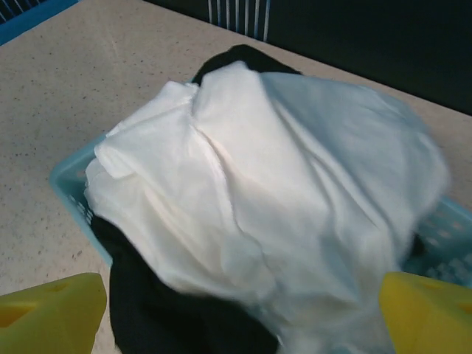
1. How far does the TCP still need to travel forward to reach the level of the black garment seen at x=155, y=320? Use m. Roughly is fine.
0.05 m in the pointing direction.
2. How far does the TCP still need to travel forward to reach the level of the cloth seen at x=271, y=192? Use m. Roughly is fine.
0.07 m in the pointing direction.
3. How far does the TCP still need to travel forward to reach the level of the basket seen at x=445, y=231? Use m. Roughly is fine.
0.11 m in the pointing direction.
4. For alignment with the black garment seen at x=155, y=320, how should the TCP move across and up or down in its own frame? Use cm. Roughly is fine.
The gripper should go 5 cm to the left and 8 cm down.
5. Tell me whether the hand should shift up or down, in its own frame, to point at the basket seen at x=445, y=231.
For pointing at the basket seen at x=445, y=231, the required vertical shift in gripper coordinates is down.
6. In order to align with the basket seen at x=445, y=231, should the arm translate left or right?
Right for the basket seen at x=445, y=231.
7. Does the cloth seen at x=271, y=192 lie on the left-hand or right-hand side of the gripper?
For the cloth seen at x=271, y=192, it's right.
